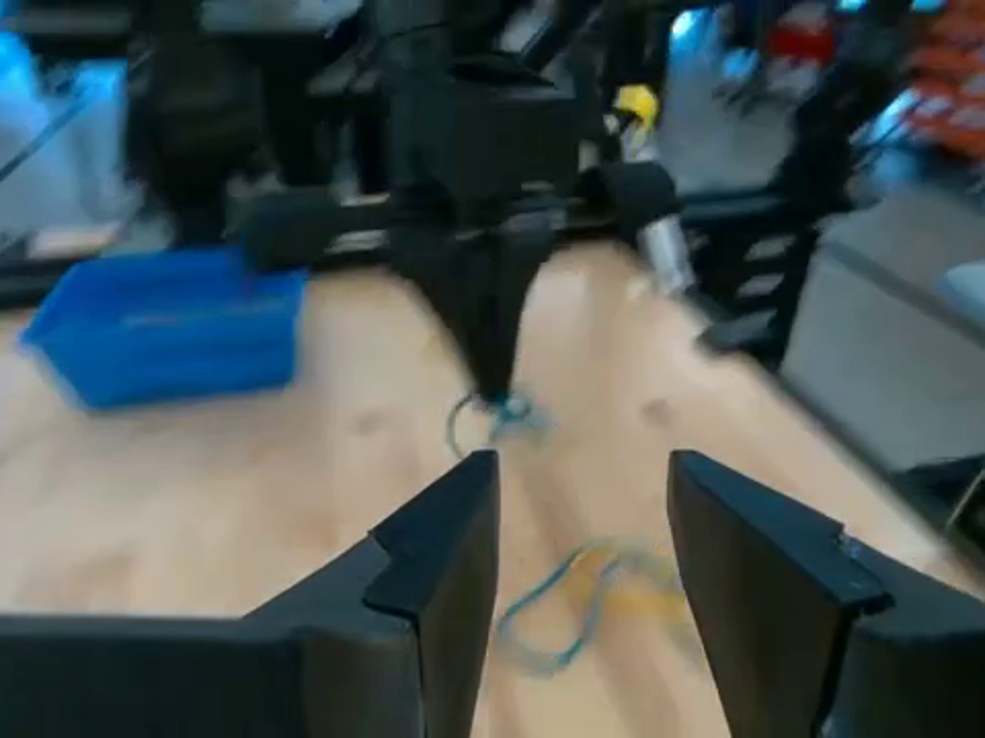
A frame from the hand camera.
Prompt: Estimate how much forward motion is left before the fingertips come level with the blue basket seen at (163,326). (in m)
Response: About 0.268 m.

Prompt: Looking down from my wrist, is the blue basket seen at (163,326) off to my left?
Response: Yes.

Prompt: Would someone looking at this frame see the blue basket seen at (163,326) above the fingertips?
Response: Yes.

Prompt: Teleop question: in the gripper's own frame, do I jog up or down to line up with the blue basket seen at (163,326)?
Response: Down.

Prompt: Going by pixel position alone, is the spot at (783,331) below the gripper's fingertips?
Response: No.

